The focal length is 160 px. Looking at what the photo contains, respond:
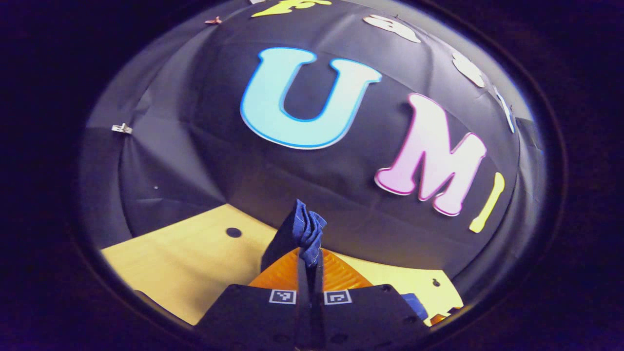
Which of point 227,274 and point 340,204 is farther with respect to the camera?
point 340,204

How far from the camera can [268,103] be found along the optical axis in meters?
0.328

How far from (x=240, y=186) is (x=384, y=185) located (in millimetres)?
418

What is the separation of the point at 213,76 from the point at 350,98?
0.407 m

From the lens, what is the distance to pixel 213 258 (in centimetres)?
27.2

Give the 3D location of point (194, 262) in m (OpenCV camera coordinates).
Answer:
(-0.260, 0.213, 0.222)

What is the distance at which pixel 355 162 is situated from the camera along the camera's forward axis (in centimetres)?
37.4

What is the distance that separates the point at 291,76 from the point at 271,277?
411mm

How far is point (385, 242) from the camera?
435mm

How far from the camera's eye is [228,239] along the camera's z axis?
372 millimetres

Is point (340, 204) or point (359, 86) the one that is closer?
point (359, 86)

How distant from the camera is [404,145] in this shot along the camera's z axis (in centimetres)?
33.0

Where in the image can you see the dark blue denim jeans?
[306, 229]

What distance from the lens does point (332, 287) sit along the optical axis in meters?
0.066

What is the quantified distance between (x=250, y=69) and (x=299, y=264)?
0.464m

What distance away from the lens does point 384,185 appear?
38.0cm

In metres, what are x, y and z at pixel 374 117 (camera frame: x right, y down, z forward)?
(0.147, -0.161, 0.317)

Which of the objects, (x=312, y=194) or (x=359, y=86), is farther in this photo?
(x=312, y=194)
